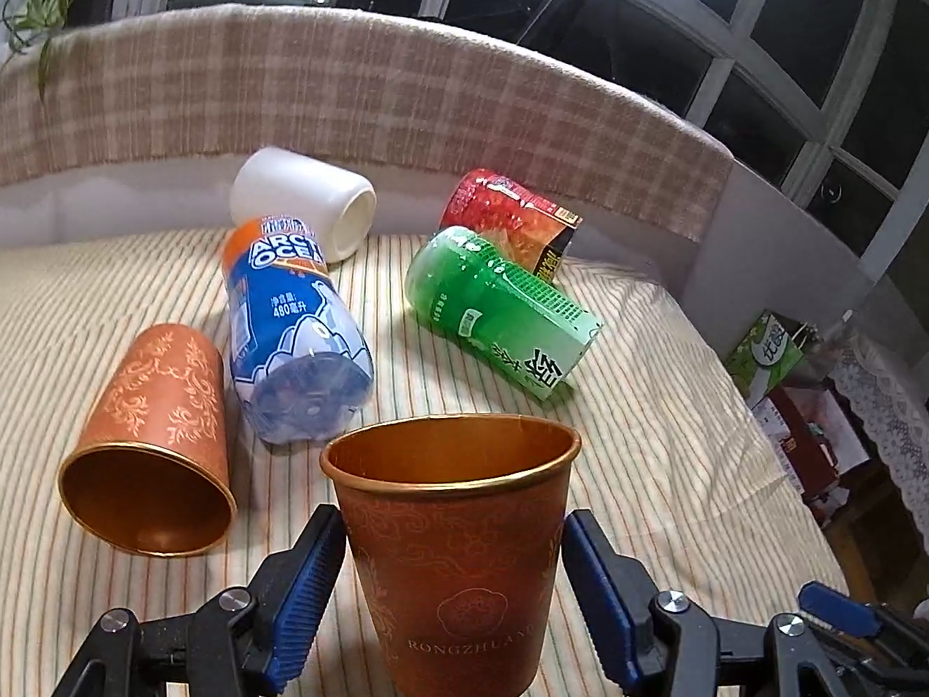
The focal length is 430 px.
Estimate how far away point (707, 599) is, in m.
0.202
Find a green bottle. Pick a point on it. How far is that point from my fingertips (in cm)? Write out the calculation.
Where the fingertips would meet: pixel (449, 519), depth ≈ 13.1 cm
Green bottle: pixel (474, 296), depth ≈ 25.0 cm
Ahead = object depth − fingertip depth = 25.0 − 13.1 = 11.9 cm
Right of the fingertips ≈ 1.5 cm
Down from the fingertips ≈ -10.0 cm
Straight-line distance = √(ahead² + right² + down²) = √(11.9² + 1.5² + (-10.0)²) = 15.6 cm
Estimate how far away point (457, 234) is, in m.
0.256
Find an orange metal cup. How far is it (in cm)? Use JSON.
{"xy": [454, 505], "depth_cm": 8.7}
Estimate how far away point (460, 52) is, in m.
0.259
